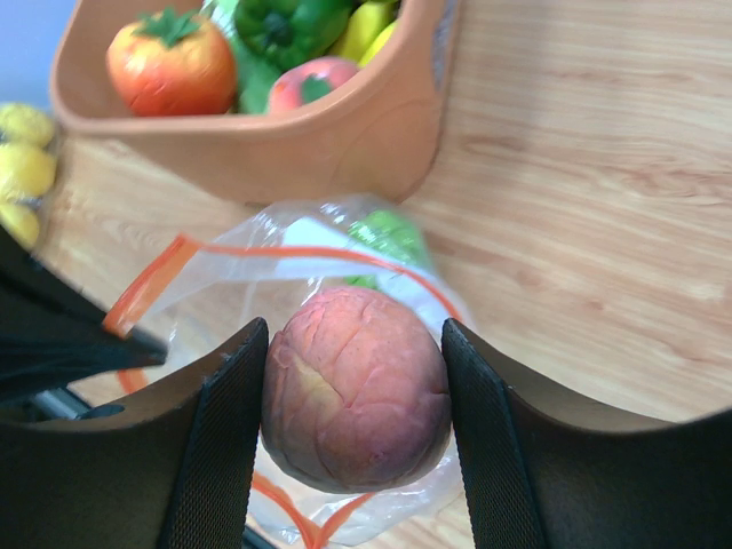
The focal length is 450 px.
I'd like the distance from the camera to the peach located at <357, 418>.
11.0 centimetres

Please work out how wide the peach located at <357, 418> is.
5.1 centimetres

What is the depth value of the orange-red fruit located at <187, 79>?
27.4 centimetres

